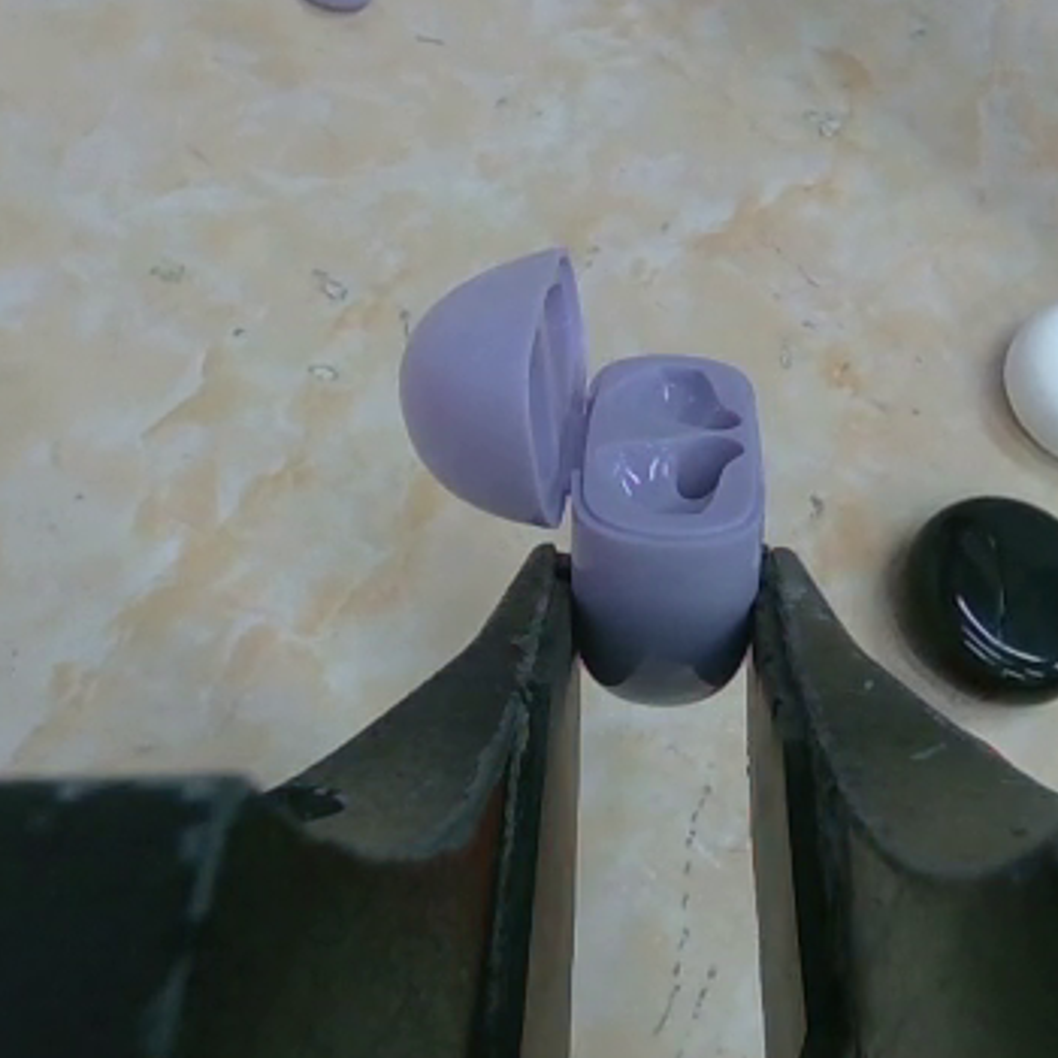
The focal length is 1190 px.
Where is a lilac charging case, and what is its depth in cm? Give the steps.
Position in the image: (645, 448)
Edge pixels: (472, 278), (749, 626)
Size in the image = √((749 - 472)² + (626 - 278)²) = 445 px
Real size ≈ 4.7 cm
Distance from the camera = focal length · real size / size in the image = 1190 · 4.7 / 445 = 12.6 cm
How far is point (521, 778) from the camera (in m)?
0.087
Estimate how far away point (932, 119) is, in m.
0.363
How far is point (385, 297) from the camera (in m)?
0.293
